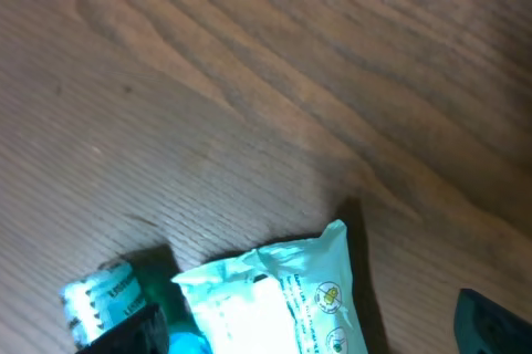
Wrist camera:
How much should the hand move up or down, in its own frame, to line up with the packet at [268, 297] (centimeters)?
3.0 down

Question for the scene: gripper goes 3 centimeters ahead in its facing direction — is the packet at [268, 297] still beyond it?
yes

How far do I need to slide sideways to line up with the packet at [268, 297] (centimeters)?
1.4 left

